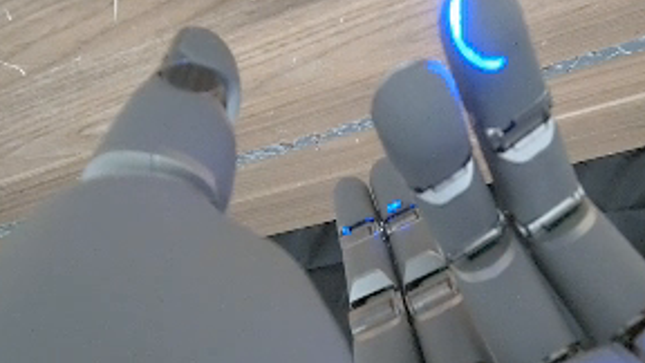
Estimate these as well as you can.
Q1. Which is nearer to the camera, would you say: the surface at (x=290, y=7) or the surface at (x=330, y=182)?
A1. surface at (x=290, y=7)

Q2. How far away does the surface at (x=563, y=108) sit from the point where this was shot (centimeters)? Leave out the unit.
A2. 39.5

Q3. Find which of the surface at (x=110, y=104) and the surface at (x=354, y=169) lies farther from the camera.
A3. surface at (x=354, y=169)

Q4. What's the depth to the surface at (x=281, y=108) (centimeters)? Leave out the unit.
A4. 34.4

